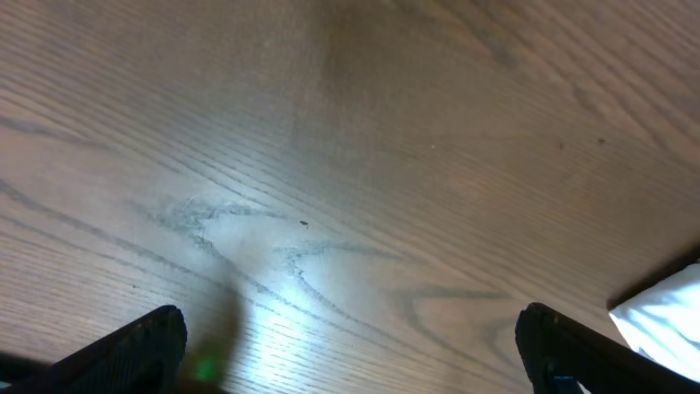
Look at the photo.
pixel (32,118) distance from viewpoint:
10 inches
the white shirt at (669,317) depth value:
13 inches
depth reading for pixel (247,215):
12 inches
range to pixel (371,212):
12 inches
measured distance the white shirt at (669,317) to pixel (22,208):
23 inches
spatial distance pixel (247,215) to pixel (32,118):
7 inches
